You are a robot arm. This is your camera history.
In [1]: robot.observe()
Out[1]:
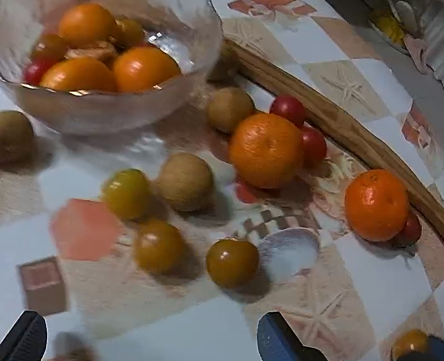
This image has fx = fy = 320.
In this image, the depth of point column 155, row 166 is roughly 6.3 inches.
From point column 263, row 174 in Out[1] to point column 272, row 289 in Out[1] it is 2.1 inches.
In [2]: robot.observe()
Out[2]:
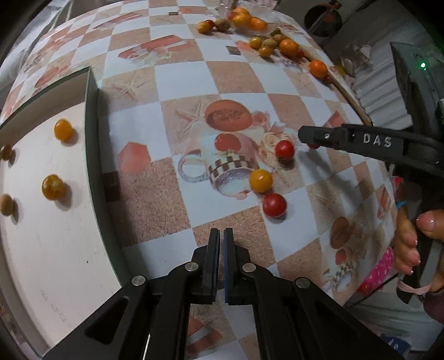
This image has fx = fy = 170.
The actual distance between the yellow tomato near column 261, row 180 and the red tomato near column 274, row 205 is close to 1.0 inches.
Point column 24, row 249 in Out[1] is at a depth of 4.7 inches.
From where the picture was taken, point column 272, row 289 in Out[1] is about 5.7 inches away.
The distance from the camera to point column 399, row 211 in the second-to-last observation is 6.1 inches.
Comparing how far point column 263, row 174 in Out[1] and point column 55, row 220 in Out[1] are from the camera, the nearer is point column 55, row 220 in Out[1].
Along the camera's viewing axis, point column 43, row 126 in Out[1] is 6.1 inches out.
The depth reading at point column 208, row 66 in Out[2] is 6.9 inches.
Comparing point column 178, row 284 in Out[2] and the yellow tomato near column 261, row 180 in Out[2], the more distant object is the yellow tomato near column 261, row 180 in Out[2].
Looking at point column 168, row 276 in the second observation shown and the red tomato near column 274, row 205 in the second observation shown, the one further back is the red tomato near column 274, row 205 in the second observation shown.
